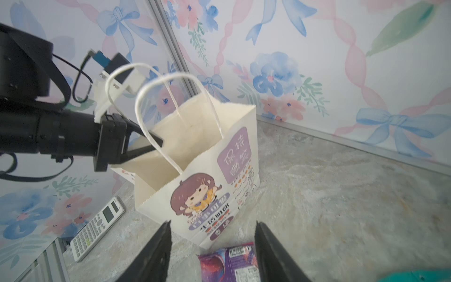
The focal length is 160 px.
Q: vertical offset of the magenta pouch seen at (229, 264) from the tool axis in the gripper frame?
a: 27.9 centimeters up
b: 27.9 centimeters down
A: b: 27.9 centimeters down
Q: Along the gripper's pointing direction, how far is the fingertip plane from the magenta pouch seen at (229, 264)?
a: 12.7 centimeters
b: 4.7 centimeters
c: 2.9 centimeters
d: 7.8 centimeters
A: a: 12.7 centimeters
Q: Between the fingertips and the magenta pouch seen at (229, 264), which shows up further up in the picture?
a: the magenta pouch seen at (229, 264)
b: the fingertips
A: b: the fingertips
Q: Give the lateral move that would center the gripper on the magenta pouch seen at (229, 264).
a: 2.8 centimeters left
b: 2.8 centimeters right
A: b: 2.8 centimeters right
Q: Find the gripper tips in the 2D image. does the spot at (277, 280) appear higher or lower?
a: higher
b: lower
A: b: lower
